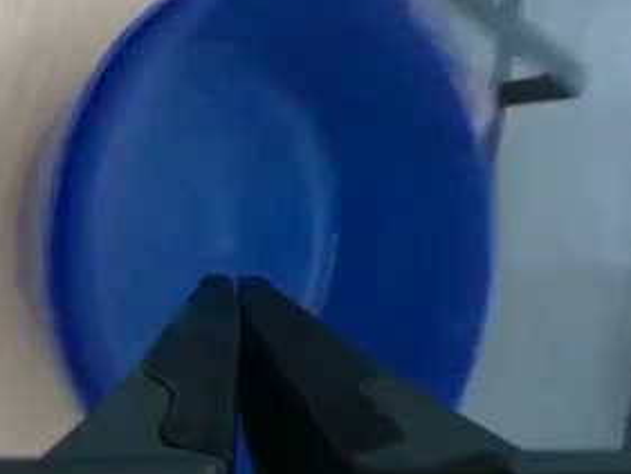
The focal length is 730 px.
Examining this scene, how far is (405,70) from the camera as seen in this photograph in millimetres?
178

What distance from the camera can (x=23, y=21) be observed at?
15.8cm

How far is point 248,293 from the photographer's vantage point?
0.10 meters

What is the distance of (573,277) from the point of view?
213.8cm

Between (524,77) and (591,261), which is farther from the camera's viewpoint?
(591,261)

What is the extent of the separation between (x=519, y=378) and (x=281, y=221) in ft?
6.16

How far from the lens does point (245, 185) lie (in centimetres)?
18.2

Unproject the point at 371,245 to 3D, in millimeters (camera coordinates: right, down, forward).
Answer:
(13, 2, 196)

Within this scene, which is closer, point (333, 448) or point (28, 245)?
point (333, 448)

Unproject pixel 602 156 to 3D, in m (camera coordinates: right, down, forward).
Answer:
(0.791, -0.236, 2.248)

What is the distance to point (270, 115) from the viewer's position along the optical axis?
183mm

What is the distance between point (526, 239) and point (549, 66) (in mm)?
1795

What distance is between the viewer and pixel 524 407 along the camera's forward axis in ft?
6.49

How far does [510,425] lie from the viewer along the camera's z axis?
6.354 feet

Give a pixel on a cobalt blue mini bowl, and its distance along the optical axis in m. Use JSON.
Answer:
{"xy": [275, 194], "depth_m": 0.188}

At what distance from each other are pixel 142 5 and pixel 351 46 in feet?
0.18

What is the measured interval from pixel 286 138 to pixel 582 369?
2.14 meters
